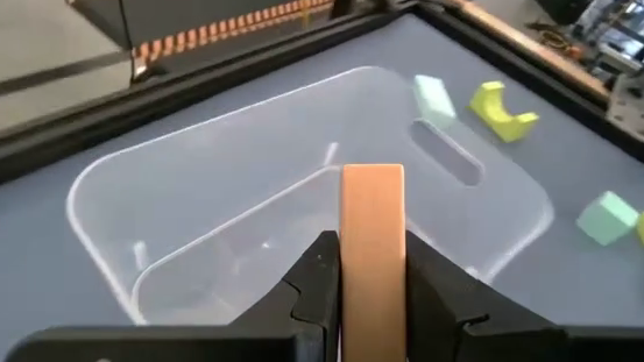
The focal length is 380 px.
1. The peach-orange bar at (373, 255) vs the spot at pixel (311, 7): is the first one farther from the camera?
no
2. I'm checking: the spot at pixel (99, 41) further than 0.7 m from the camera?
yes
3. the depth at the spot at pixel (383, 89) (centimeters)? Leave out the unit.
24.4
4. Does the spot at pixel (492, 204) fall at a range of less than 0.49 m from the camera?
yes
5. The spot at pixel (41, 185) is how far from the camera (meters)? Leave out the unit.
0.208
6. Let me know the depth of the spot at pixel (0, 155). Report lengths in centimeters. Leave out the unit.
19.3
